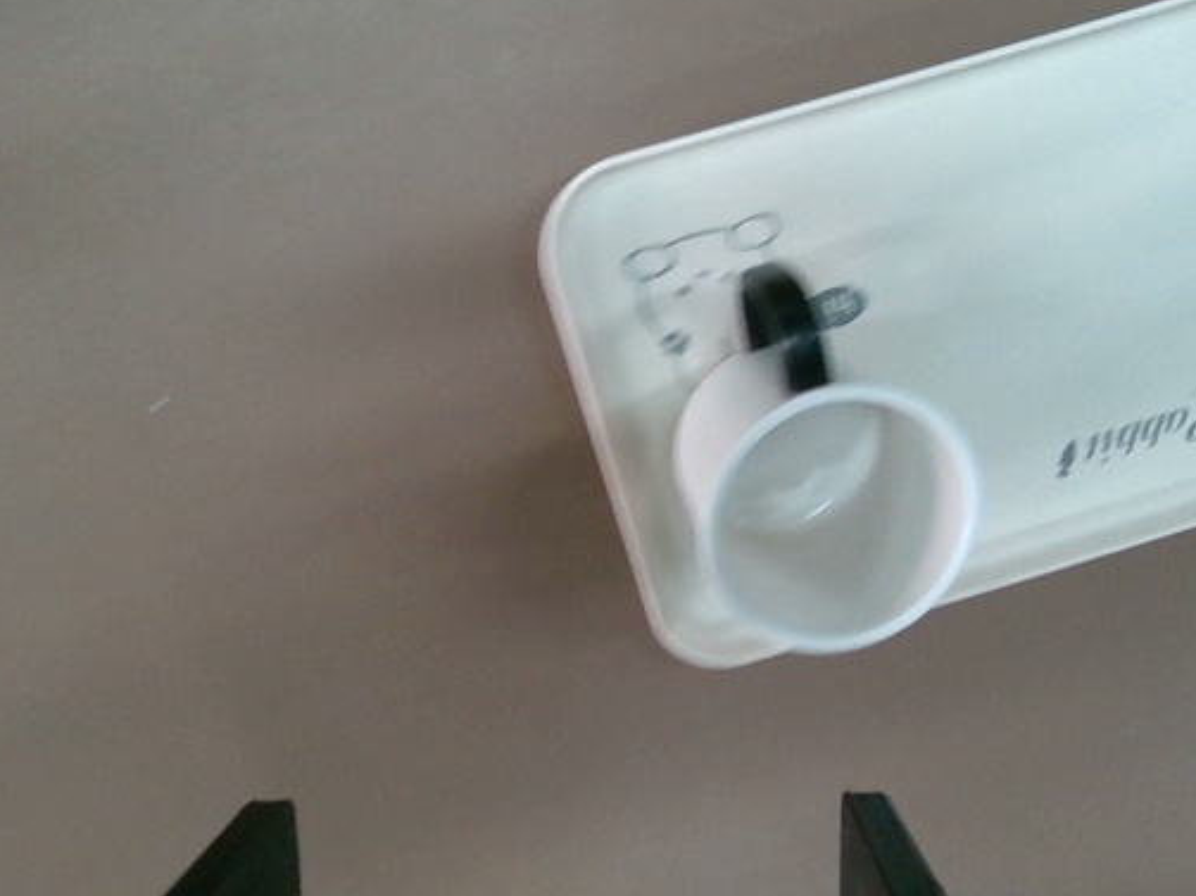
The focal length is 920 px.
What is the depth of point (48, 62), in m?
0.303
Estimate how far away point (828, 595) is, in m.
0.345
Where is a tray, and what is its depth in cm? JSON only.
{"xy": [1061, 234], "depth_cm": 36.5}
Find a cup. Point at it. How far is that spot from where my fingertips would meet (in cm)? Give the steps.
Where the fingertips would meet: at (575, 817), depth ≈ 16.4 cm
Cup: at (828, 493), depth ≈ 39.3 cm
Forward = object depth - fingertip depth = 39.3 - 16.4 = 22.9 cm
Right of the fingertips ≈ 9.4 cm
Down from the fingertips ≈ -5.2 cm
Straight-line distance = sqrt(forward^2 + right^2 + down^2) = sqrt(22.9^2 + 9.4^2 + (-5.2)^2) = 25.3 cm
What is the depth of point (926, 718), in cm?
44.0
